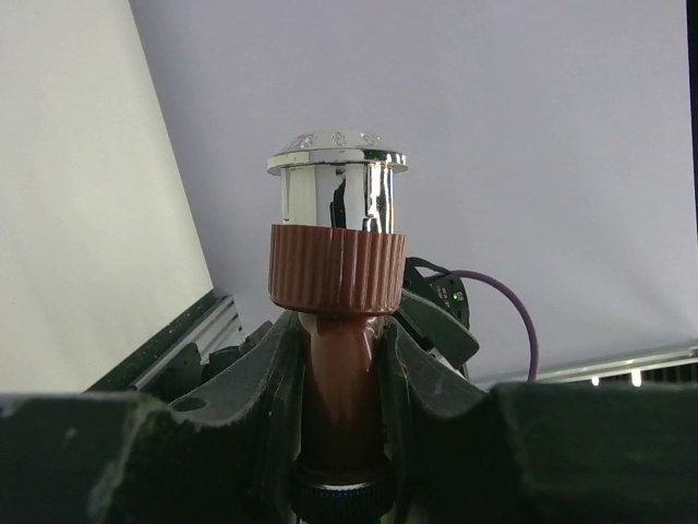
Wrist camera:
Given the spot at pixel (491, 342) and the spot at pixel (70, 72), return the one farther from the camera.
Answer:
spot at pixel (491, 342)
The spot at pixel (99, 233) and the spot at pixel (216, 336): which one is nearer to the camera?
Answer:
spot at pixel (99, 233)
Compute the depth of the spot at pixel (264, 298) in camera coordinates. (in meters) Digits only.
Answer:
0.873
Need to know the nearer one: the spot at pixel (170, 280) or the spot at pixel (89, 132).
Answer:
spot at pixel (89, 132)
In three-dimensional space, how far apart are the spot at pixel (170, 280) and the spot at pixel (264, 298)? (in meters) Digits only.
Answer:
0.233
